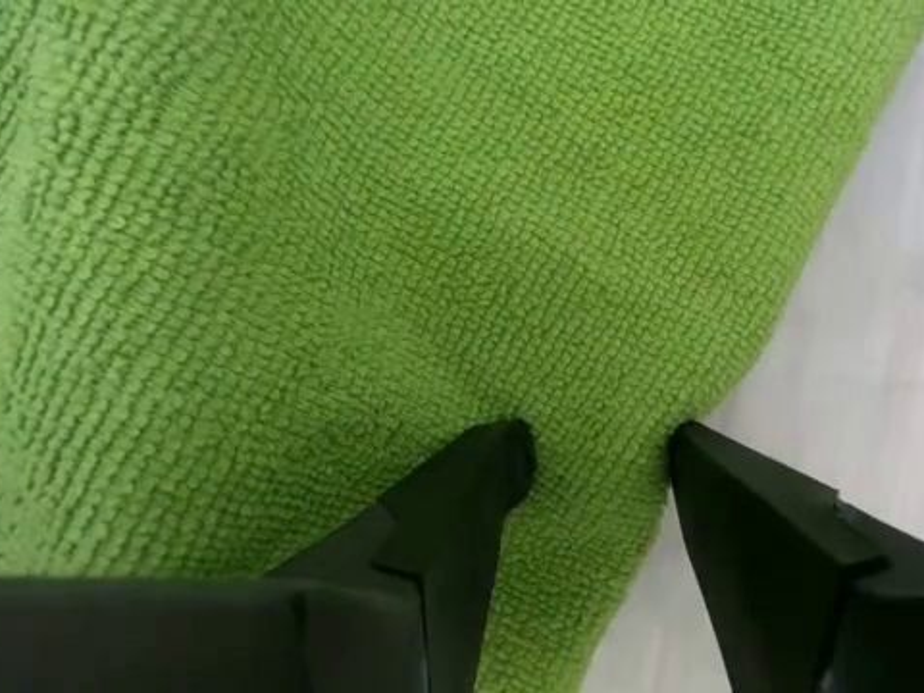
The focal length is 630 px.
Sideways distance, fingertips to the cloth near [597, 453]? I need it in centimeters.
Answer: 0.2 cm right
